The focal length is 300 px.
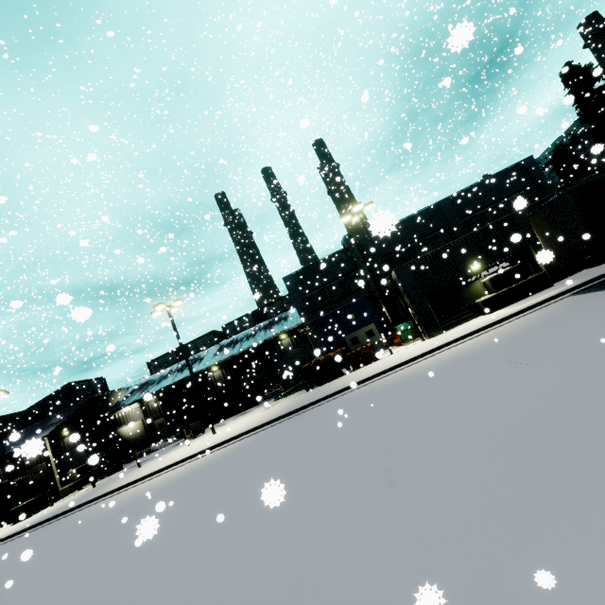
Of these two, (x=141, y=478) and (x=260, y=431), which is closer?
(x=260, y=431)

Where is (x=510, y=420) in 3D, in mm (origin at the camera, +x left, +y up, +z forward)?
(-3666, -2070, 5320)

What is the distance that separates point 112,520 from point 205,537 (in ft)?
25.8

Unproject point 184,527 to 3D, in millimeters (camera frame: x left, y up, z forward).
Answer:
(2850, -5436, 7324)

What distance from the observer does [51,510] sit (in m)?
19.9

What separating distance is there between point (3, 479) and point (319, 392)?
40.5 metres

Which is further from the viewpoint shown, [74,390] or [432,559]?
[74,390]

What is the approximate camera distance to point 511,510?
3367 millimetres

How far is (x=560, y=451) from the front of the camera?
3.96 m

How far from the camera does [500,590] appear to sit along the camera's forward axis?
259 cm

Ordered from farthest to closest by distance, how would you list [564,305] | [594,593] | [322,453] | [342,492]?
1. [564,305]
2. [322,453]
3. [342,492]
4. [594,593]

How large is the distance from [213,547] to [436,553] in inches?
171

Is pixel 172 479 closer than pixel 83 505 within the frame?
Yes

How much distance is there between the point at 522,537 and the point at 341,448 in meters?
5.11

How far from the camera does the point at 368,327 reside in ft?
91.5

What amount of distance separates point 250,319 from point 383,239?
20635mm

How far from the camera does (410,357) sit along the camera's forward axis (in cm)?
1509

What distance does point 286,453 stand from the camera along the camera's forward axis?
955 centimetres

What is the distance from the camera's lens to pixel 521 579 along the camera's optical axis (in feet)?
8.53

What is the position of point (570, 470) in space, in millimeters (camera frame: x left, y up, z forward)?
(-3151, -1973, 3557)

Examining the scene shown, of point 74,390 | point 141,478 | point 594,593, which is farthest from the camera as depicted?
point 74,390

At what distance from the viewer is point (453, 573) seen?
2.94 metres

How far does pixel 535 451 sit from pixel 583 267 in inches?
795
